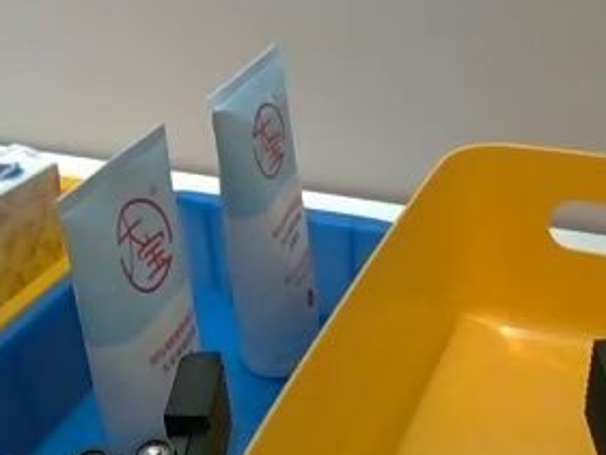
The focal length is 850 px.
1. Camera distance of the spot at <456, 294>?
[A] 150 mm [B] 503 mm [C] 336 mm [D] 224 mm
B
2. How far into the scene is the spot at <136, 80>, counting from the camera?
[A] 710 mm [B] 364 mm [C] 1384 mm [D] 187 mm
A
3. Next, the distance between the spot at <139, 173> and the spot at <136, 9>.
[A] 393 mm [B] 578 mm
A
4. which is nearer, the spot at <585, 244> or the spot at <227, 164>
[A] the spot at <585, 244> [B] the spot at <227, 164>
B
